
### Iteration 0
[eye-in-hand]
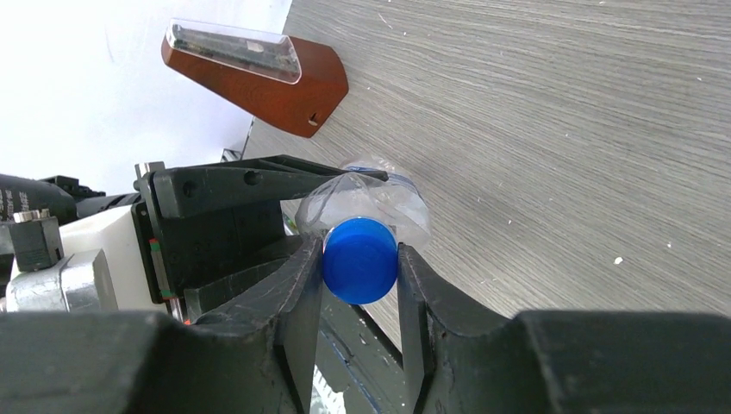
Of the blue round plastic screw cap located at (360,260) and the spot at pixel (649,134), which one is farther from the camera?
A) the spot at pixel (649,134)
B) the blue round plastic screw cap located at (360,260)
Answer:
A) the spot at pixel (649,134)
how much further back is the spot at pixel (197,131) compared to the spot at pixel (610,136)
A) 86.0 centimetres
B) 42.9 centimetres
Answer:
B) 42.9 centimetres
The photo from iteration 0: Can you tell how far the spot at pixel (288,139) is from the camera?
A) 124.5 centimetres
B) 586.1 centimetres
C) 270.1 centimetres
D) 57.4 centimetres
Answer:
D) 57.4 centimetres

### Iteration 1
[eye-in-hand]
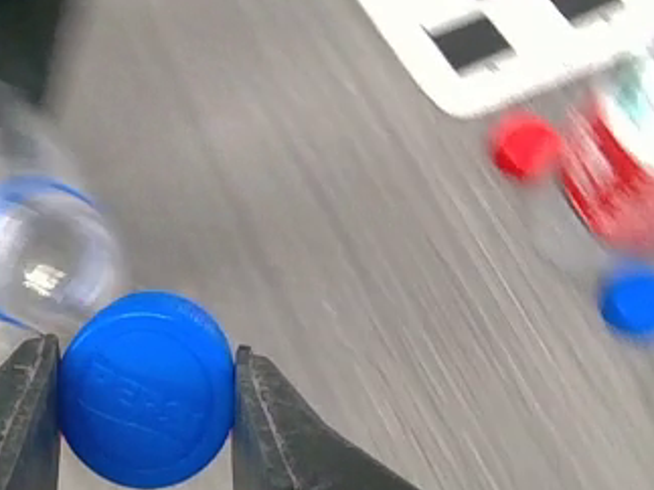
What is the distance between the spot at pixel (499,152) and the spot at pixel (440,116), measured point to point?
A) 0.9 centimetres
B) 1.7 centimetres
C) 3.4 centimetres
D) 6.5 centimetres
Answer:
C) 3.4 centimetres
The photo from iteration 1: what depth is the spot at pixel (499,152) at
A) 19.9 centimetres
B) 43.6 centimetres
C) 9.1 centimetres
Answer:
B) 43.6 centimetres
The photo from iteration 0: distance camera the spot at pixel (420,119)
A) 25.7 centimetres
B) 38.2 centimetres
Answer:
B) 38.2 centimetres
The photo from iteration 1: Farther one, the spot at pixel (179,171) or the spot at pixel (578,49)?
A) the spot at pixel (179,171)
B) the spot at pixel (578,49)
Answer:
B) the spot at pixel (578,49)
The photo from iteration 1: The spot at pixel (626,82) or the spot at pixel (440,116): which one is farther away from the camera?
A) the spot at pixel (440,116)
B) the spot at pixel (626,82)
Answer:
A) the spot at pixel (440,116)
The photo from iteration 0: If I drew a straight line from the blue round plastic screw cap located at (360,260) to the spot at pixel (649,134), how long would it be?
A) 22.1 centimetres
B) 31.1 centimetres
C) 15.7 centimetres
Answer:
A) 22.1 centimetres
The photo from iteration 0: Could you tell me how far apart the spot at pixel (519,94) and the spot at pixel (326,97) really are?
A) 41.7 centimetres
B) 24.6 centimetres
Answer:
B) 24.6 centimetres
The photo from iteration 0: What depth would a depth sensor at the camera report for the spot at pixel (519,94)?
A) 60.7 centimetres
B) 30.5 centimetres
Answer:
B) 30.5 centimetres
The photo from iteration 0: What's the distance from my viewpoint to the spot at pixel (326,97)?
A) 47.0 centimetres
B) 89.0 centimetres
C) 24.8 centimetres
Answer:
A) 47.0 centimetres
